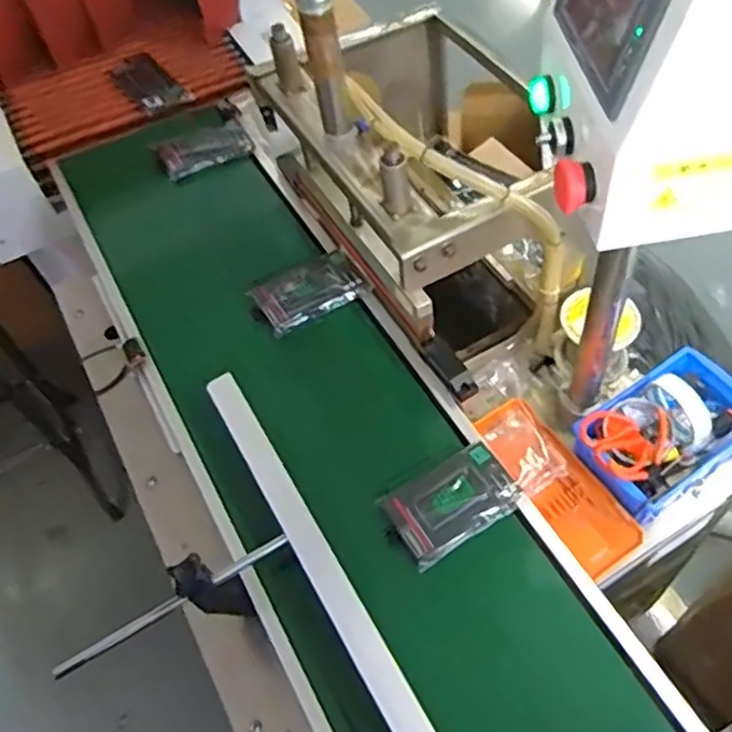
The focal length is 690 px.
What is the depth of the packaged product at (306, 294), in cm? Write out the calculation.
Edges: (259, 316), (355, 269)
Actual size ≈ 14.1 cm
Apparent size = sqrt((355 - 259)^2 + (316 - 269)^2) = 107 px
Depth = focal length * actual size / apparent size = 690 * 14.1 / 107 = 90.9 cm
